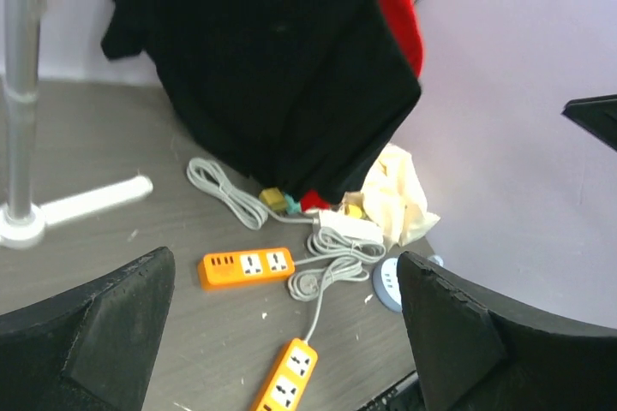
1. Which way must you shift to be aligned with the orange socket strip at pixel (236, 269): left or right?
left
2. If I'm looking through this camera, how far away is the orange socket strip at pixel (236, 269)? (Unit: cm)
58.4
